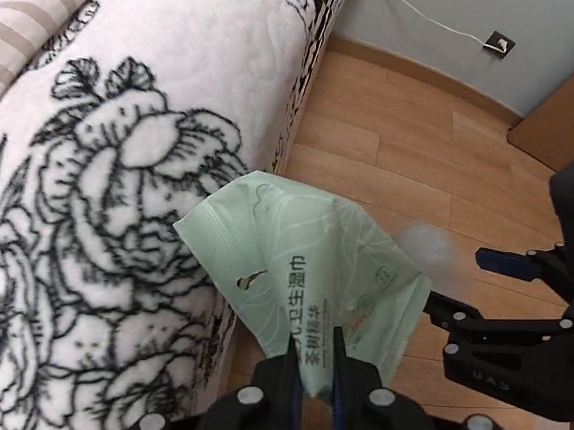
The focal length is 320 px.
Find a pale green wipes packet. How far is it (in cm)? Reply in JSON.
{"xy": [315, 279], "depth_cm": 11.0}
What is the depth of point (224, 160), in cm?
13.6
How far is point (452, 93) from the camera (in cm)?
101.7
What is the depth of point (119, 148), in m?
0.103
